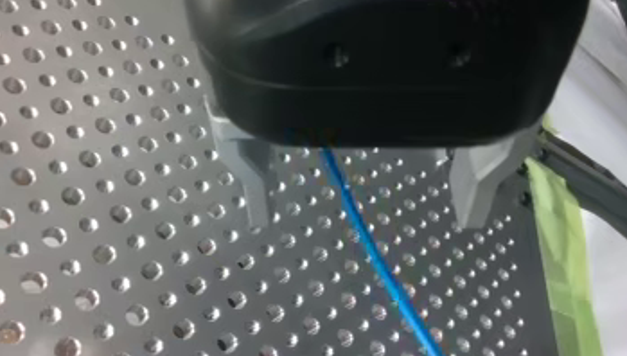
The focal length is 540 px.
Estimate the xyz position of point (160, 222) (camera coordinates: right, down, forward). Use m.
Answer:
(-0.068, 0.020, 0.246)

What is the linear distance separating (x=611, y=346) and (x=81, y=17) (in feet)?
1.316

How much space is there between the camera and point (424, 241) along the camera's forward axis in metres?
0.333

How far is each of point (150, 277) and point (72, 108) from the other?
8.5cm

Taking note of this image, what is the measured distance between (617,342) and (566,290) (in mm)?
55

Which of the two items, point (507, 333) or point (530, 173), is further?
point (530, 173)

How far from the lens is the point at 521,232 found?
39.3 cm

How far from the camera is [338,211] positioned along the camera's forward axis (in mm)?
307

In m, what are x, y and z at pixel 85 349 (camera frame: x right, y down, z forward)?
(-0.085, 0.064, 0.205)

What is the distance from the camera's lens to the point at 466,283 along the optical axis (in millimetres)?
336

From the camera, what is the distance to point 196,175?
10.56 inches

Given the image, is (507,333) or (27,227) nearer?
(27,227)

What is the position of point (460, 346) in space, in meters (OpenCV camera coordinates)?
(0.086, 0.098, 0.314)

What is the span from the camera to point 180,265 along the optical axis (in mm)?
241

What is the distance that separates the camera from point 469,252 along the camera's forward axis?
352mm

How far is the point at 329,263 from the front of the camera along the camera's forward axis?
11.25 inches

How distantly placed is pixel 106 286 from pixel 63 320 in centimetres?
2.0

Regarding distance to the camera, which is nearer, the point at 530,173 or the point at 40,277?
the point at 40,277

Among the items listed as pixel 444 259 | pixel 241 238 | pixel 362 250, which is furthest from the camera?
pixel 444 259

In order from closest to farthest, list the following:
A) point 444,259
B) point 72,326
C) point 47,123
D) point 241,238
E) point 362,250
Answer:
point 72,326 < point 47,123 < point 241,238 < point 362,250 < point 444,259

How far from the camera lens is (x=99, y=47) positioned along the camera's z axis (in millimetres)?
275

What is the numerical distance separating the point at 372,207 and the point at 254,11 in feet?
0.815
